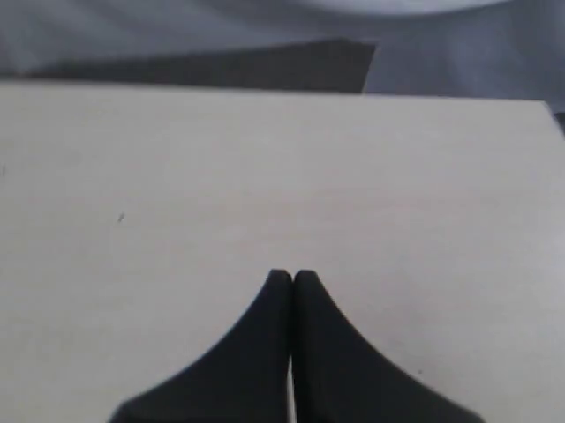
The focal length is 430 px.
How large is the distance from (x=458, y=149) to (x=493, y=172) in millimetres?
48

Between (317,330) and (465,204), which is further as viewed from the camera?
(465,204)

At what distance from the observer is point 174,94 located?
0.520 m

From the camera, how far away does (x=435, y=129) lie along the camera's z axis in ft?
1.805

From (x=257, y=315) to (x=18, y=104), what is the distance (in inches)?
19.36

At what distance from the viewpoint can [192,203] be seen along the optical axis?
1.433ft

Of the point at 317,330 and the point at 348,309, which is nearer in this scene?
the point at 317,330

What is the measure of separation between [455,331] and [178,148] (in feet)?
1.083

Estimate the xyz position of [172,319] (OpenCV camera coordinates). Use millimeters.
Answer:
(-92, 106, 369)

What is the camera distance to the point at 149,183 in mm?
443

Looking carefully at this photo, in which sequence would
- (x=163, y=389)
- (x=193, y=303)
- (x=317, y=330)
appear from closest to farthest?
(x=163, y=389) → (x=317, y=330) → (x=193, y=303)

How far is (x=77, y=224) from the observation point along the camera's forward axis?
0.407 meters

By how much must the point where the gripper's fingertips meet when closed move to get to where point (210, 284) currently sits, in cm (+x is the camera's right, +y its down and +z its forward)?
(-6.5, 4.8, 27.1)

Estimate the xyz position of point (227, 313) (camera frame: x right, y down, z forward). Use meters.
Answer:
(-0.047, 0.104, 0.379)

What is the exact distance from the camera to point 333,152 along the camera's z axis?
0.503 meters

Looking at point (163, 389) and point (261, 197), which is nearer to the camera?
point (163, 389)

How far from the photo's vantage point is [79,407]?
12.79 inches

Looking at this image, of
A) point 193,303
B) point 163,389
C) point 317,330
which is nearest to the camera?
point 163,389

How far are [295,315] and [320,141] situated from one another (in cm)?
42.5

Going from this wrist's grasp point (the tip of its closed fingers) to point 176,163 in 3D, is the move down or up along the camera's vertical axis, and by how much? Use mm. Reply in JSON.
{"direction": "up", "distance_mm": 66}

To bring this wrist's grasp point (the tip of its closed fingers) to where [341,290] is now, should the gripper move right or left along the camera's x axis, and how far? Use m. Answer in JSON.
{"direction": "right", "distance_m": 0.054}

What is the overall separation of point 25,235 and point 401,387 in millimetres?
412

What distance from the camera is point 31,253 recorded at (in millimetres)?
386

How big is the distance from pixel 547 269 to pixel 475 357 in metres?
0.139

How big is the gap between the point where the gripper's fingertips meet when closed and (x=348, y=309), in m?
0.290

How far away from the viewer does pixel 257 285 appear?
39.7cm

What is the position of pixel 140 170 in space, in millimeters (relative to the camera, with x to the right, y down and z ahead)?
(-145, -24, 451)
